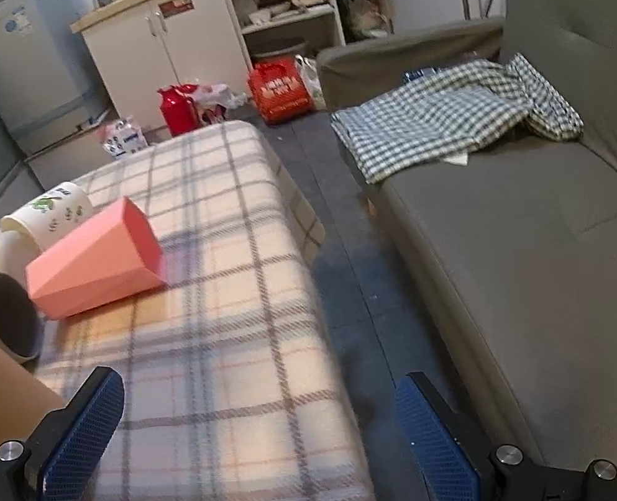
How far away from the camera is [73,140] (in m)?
1.586

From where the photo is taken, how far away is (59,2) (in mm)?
1305

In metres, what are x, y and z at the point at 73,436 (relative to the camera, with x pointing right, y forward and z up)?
(-0.054, 0.070, -0.044)

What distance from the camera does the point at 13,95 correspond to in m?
1.341

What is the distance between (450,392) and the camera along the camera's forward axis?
65.3 cm

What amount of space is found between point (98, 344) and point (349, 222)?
894 mm

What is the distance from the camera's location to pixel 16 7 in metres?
1.071

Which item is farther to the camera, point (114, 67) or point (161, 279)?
point (114, 67)

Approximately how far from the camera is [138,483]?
15.4 cm

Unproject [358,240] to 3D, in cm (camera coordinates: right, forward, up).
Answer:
(13.4, 101.2, 2.7)

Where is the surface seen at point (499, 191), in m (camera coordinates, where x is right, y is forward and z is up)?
(0.322, 0.583, 0.100)

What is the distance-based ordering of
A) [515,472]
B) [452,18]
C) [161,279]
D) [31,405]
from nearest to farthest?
[515,472] → [31,405] → [161,279] → [452,18]

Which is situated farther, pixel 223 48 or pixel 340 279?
pixel 223 48

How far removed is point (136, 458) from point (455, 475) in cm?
16.5

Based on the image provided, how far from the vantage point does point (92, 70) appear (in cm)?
157.9

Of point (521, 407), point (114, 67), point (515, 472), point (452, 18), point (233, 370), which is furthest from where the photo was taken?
point (114, 67)

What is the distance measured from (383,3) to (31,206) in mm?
2080

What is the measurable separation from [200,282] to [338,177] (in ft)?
3.428

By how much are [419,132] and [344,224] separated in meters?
0.394

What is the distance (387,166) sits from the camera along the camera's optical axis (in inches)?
26.83

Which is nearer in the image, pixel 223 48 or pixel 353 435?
pixel 353 435

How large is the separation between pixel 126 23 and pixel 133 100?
0.401 m

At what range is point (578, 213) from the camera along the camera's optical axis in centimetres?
51.3
